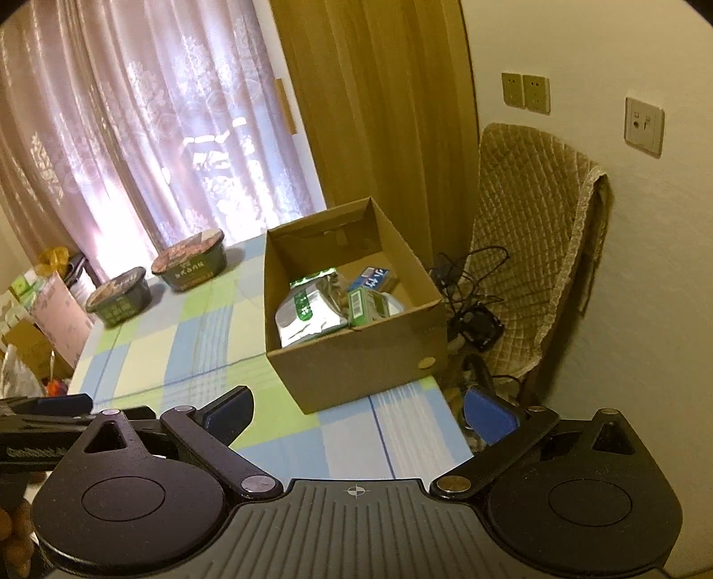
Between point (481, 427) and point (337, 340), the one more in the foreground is point (481, 427).
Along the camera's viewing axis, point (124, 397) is 53 cm out.
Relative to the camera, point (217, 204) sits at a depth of 161 cm.
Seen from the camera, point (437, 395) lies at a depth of 42 cm.
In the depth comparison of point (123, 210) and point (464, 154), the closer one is point (464, 154).
